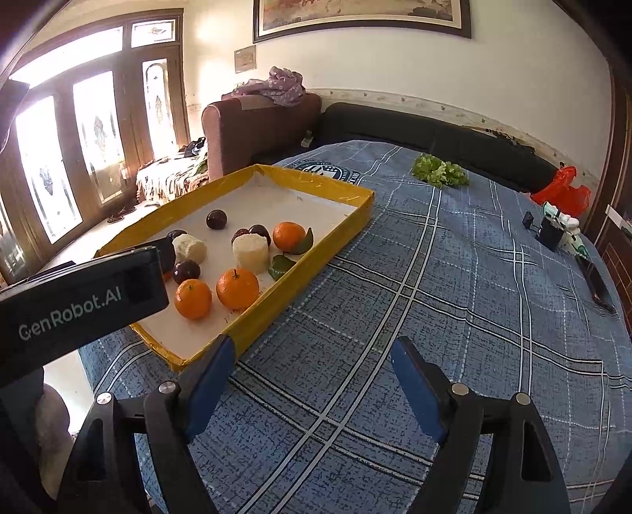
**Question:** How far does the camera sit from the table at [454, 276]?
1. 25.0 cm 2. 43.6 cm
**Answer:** 1.

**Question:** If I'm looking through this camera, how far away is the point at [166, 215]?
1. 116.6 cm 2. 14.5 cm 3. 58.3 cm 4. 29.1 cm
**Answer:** 4.

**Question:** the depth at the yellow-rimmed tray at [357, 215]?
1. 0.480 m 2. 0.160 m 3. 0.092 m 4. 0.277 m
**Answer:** 4.

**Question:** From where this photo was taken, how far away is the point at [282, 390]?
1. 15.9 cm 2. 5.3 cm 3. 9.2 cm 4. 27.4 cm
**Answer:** 1.

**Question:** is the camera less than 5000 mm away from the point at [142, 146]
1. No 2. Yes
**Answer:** 2.

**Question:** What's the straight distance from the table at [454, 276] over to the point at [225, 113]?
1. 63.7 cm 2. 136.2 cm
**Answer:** 2.

